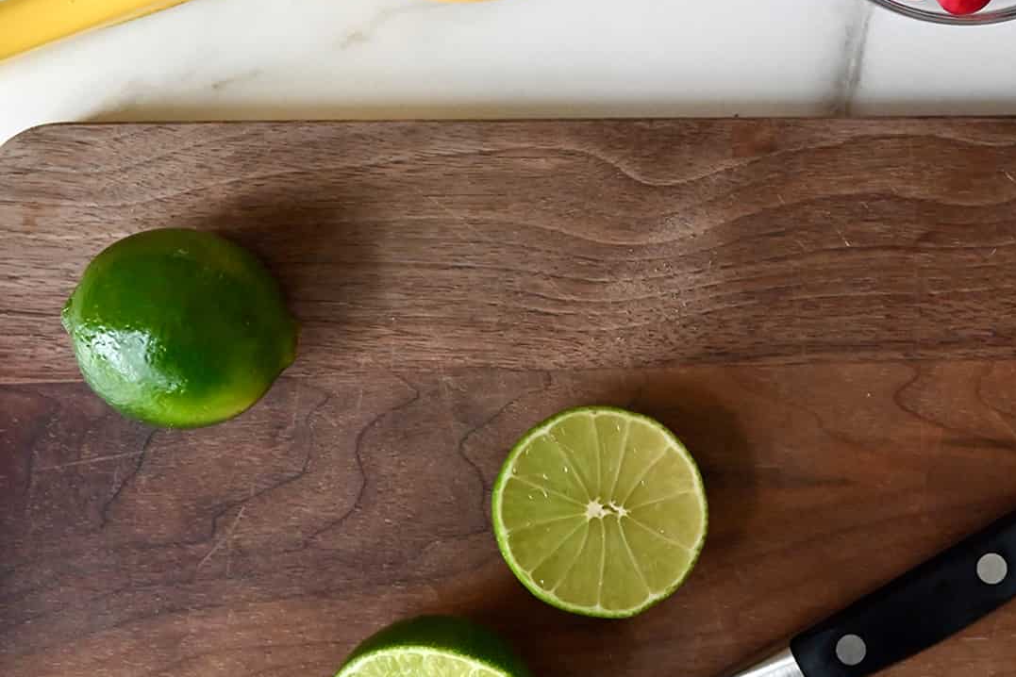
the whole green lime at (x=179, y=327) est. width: 1.8 in
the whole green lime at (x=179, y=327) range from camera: 18.1 in
